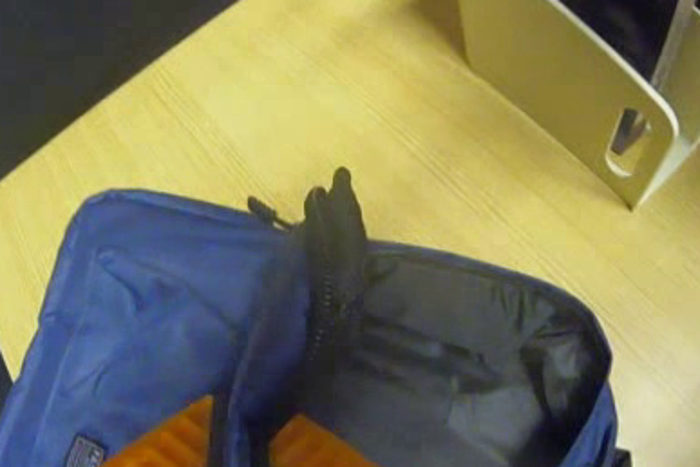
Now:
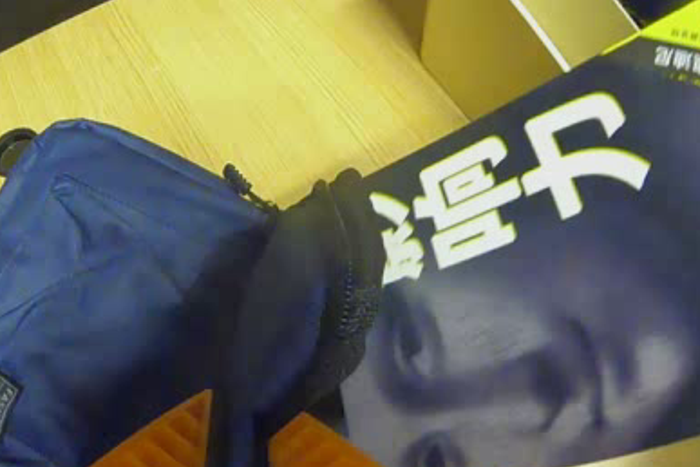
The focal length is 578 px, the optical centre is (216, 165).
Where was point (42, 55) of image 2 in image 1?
[96, 132]
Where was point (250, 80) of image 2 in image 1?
[304, 118]
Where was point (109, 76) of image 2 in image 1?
[164, 141]
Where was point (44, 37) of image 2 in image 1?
[94, 110]
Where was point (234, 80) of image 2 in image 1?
[288, 121]
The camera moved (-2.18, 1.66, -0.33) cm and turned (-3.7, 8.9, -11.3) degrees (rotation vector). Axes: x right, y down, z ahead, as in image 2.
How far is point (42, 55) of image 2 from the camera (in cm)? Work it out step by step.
Same point in image 1: (96, 132)
Lens distortion: too large to triangulate
Estimated depth ≈ 60.7 cm
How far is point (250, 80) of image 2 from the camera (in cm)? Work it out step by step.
Same point in image 1: (304, 118)
Lens distortion: too large to triangulate
Estimated depth ≈ 55.4 cm
